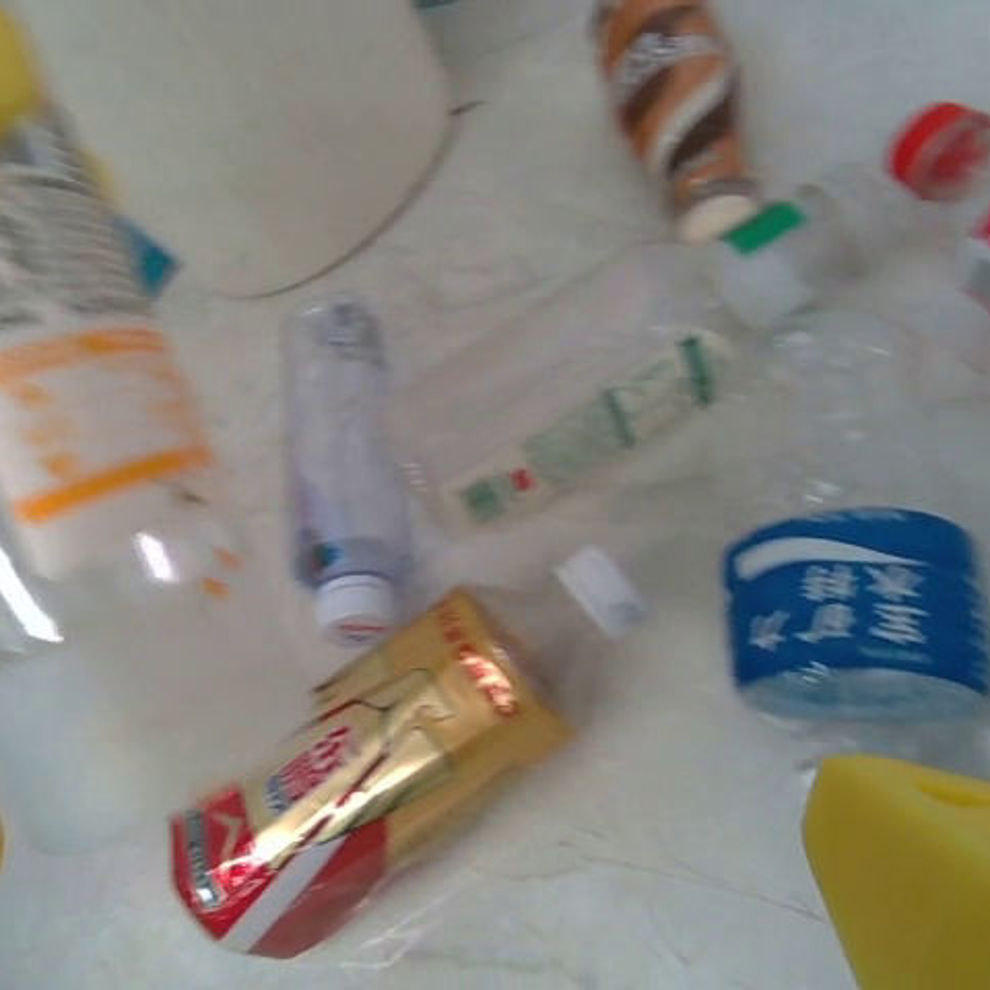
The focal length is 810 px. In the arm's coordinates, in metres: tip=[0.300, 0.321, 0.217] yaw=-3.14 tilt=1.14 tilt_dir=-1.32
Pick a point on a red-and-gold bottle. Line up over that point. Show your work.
Red-and-gold bottle: at (374, 795)
Where the gripper would land: (729, 963)
Gap right in the image ~ -0.086 m
Gap up in the image ~ 0.046 m
Image right, in the arm's axes = (cos(yaw), sin(yaw)) = (cos(-3.14), sin(-3.14)) = (-1.000, -0.002)
Image up, in the arm's axes = (-sin(yaw), cos(yaw)) = (0.002, -1.000)
Move = gap right * image right + gap up * image up = -0.086 * (-1.000, -0.002) + 0.046 * (0.002, -1.000) = (0.086, -0.046) m
New position = tip + move = (0.300, 0.321) + (0.086, -0.046) = (0.386, 0.275) m
Length of the move = sqrt(0.086**2 + (-0.046)**2) = 0.098 m
Lined up before the move (within 0.02 m)? 0.098 >= 0.02, so no
